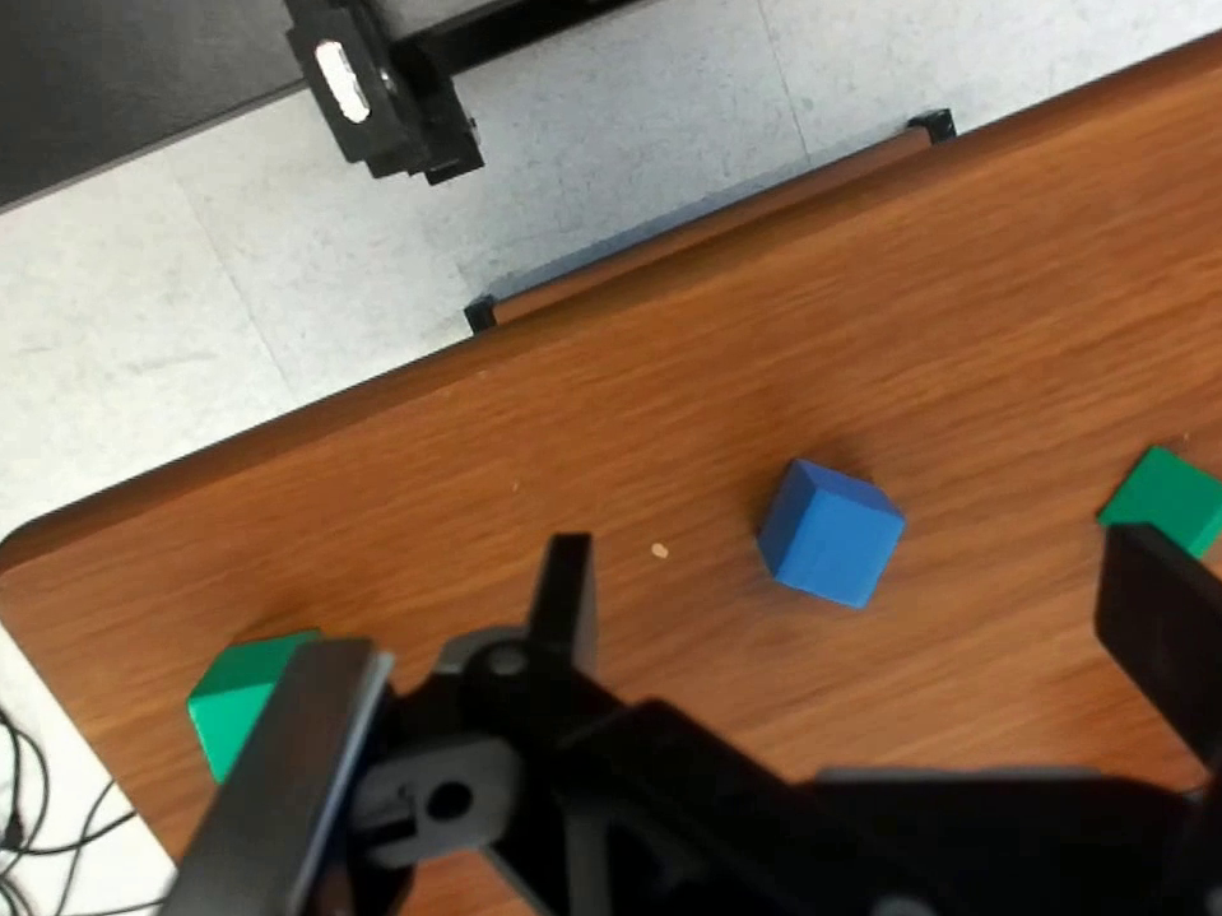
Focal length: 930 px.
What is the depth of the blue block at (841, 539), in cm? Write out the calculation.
True size ≈ 3.7 cm
Opposite edges: (770, 510), (888, 559)
Apparent size = √((888 - 770)² + (559 - 510)²) = 128 px
Distance = focal length · true size / apparent size = 930 · 3.7 / 128 = 26.9 cm
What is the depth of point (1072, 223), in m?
0.267
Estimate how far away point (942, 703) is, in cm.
31.9
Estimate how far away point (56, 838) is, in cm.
119.7
